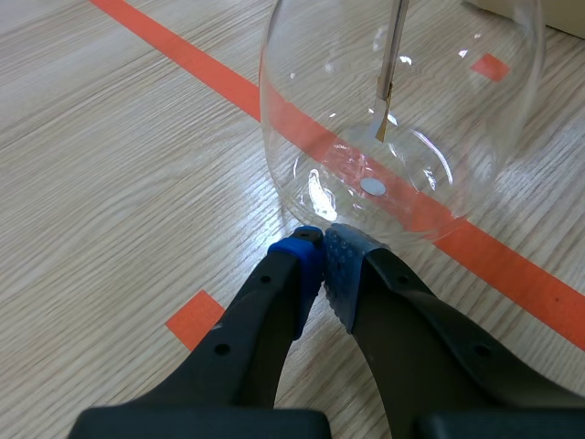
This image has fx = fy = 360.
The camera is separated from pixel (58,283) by 158 millimeters.
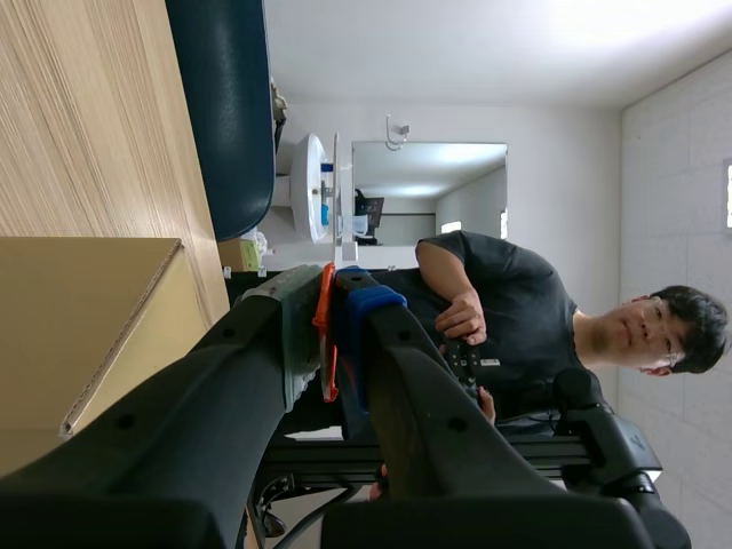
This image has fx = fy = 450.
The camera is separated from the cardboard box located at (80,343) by 143 millimeters.
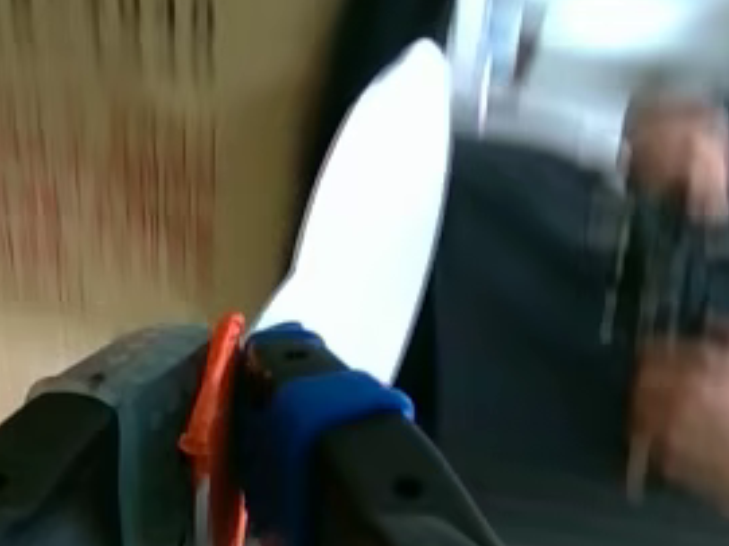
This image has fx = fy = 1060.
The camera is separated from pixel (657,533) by 774 millimeters.
